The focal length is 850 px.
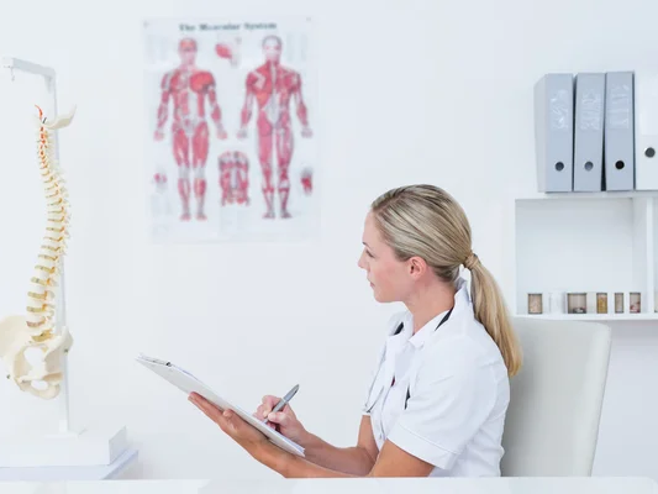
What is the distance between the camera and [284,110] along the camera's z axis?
2593 mm

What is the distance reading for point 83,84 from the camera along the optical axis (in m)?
2.58

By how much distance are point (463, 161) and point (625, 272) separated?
0.59 meters

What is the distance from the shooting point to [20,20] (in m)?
2.59

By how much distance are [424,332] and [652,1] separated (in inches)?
58.1

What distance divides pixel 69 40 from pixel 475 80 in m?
1.24

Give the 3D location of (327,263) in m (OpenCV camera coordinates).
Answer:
(0.00, 0.05, 2.60)

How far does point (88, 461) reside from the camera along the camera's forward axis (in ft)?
7.52

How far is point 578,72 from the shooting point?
2.52 meters

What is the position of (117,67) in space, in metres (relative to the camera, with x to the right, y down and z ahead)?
(-0.64, -0.55, 2.59)

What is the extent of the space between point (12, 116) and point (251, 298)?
919mm

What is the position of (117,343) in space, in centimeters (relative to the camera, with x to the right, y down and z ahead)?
(-65, 30, 262)

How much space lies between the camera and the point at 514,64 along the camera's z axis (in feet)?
8.37

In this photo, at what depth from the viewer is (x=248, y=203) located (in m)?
2.61

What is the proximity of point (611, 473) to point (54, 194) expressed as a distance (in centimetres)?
184

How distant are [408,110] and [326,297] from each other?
2.02 feet

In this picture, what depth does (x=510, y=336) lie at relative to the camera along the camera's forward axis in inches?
63.2

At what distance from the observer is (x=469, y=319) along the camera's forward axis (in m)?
1.60
